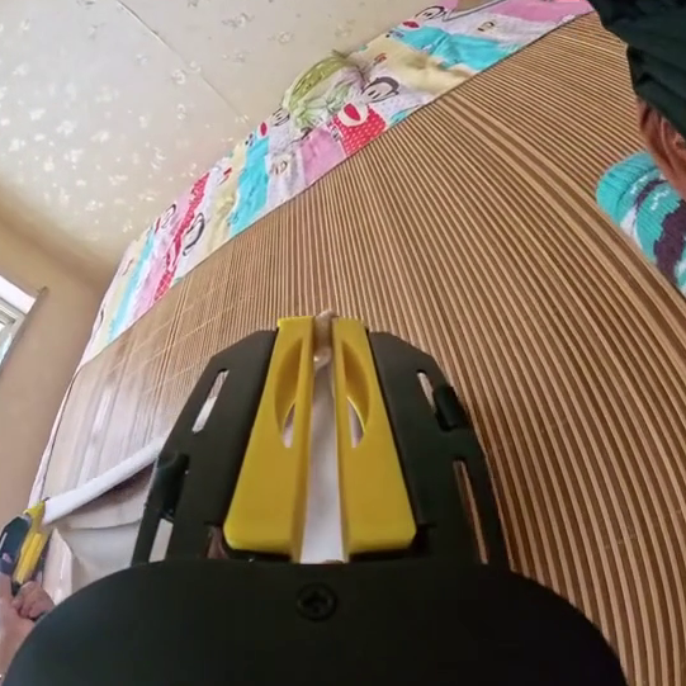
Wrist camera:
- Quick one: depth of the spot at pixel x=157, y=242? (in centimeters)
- 111.3 centimeters
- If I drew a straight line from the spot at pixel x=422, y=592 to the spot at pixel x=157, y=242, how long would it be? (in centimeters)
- 131.3 centimeters
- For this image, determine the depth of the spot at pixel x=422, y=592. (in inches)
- 1.9 inches
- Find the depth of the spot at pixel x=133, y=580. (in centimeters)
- 4.4 centimeters
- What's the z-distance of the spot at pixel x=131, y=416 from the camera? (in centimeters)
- 55.8 centimeters
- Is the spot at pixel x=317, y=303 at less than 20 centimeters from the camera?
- no
